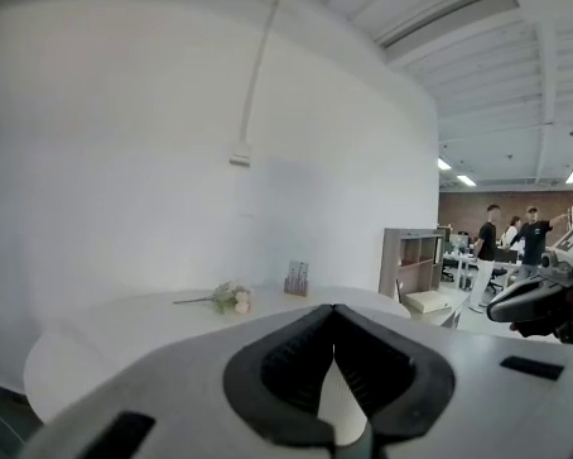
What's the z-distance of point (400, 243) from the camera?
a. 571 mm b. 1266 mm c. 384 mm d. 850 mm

b.

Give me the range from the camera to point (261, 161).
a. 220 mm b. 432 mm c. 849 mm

c.

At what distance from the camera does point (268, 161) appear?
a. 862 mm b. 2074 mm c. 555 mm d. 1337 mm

a.

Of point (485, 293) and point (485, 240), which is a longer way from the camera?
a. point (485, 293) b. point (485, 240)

a.

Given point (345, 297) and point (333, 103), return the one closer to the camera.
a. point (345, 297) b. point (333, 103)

a.

